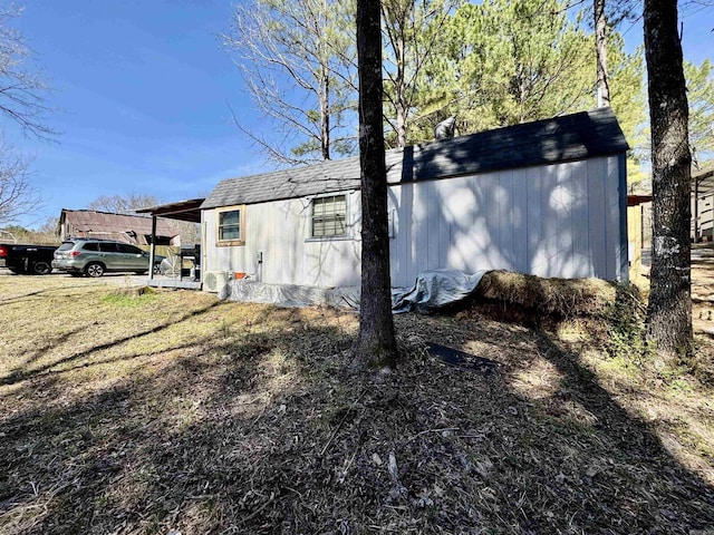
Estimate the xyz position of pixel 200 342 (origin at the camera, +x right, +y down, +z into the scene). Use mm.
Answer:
(-2003, 962, 4184)

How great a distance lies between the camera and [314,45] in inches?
425

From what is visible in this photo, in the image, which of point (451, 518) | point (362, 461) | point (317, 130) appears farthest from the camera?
point (317, 130)

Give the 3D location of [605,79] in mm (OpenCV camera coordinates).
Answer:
(6159, -4664, 8125)

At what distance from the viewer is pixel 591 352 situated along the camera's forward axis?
3.51 m

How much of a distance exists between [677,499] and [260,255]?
7129 mm

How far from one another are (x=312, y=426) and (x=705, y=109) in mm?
20921

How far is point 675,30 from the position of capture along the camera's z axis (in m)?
3.07

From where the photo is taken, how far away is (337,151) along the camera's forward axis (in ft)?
40.4

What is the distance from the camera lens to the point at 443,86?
10.6 m

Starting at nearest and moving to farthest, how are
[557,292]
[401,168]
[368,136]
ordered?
1. [368,136]
2. [557,292]
3. [401,168]

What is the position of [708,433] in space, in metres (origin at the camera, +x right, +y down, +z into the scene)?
(2.30, 1.08, 2.14)

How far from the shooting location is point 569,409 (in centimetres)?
235

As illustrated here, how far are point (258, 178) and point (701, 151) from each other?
71.7 ft

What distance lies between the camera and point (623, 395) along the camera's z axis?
2627 millimetres

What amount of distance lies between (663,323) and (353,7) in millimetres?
11222

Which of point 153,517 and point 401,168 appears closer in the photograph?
point 153,517

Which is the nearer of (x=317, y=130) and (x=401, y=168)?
(x=401, y=168)

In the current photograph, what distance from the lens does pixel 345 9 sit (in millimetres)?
10039

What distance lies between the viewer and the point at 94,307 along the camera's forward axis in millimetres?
6590

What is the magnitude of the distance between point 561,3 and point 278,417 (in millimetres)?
10226

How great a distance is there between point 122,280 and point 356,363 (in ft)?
38.7

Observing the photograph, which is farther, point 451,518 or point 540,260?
point 540,260
